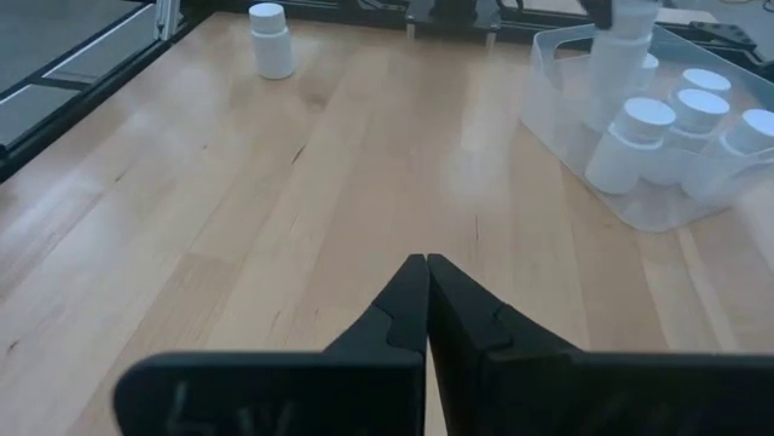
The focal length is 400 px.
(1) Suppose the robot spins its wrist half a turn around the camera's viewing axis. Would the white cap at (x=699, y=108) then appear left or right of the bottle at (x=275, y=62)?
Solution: left
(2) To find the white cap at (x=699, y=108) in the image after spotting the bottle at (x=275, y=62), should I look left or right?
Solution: right
